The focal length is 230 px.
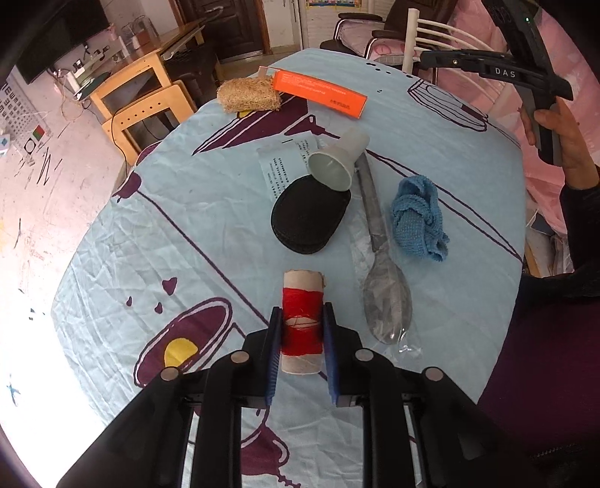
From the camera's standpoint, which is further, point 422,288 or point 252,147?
point 252,147

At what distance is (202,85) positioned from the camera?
3.527 ft

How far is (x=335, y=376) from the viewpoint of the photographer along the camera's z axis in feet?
0.24

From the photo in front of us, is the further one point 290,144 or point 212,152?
point 212,152

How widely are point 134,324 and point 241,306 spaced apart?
97mm

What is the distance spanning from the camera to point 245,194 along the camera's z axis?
0.570 feet

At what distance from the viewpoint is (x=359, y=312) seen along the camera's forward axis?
0.13 metres

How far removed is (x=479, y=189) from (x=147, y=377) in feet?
1.04

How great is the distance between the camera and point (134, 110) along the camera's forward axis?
91.4cm

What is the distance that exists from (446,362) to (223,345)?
144 mm

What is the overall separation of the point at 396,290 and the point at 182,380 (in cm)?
11.4

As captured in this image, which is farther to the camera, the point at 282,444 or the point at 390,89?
the point at 390,89

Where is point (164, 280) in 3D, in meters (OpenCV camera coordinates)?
(-0.104, 0.019, 0.153)

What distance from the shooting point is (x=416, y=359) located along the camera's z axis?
11.8cm

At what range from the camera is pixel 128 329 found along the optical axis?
14.0cm

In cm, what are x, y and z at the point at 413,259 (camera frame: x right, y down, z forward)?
(7.5, 0.3, 14.2)

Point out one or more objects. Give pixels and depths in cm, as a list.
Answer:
- orange box [319, 94]: 18.1 cm
- light-blue tablecloth [168, 233]: 16.7 cm
- straw-coloured scrubber [247, 95]: 19.7 cm
- white plastic cup [337, 161]: 13.3 cm
- blue cloth [419, 222]: 12.1 cm
- wrapped spoon [386, 293]: 12.4 cm

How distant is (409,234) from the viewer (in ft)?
0.41
